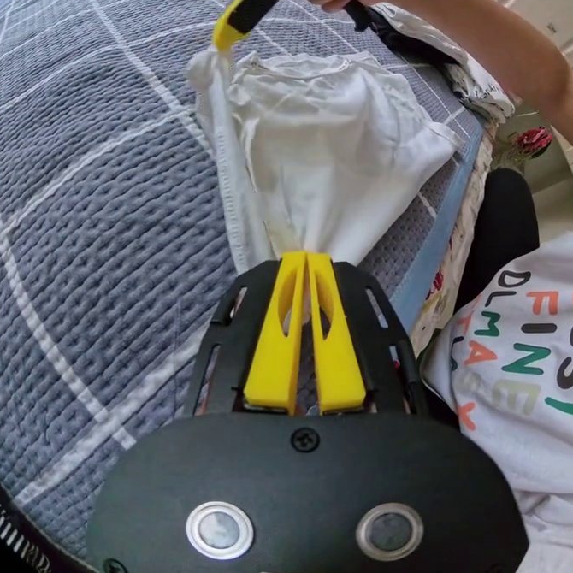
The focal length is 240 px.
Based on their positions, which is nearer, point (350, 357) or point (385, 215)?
point (350, 357)

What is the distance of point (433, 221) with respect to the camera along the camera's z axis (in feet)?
0.76

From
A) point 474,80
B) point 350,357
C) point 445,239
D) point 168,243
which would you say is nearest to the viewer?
point 350,357

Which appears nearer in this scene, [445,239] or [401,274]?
[401,274]

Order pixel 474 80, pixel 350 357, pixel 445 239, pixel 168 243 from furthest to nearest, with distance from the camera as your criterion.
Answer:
pixel 474 80, pixel 445 239, pixel 168 243, pixel 350 357

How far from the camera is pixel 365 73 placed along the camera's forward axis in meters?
0.25

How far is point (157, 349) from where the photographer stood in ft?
0.42

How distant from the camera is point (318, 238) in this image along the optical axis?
0.18 m

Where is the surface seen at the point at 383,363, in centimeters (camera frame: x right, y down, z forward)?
(3.0, 2.5, 7.1)

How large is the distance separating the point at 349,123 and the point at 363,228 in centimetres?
11.5

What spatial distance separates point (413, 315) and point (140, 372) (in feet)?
0.68

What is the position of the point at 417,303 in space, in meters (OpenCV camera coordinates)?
(0.118, 0.018, 0.197)

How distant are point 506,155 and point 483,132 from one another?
40.33 inches

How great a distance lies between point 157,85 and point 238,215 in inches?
5.97

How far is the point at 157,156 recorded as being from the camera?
0.14 metres

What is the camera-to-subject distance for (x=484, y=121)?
43.1 cm

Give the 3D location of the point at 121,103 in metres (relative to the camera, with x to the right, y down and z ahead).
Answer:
(-0.142, -0.141, 0.132)

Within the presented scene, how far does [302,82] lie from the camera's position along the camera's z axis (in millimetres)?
190

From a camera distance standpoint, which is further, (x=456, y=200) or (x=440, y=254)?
(x=456, y=200)

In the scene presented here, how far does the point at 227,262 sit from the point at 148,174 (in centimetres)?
8.3

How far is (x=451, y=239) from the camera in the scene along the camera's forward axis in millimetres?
259

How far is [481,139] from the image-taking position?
38.9cm

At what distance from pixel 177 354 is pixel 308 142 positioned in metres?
0.19
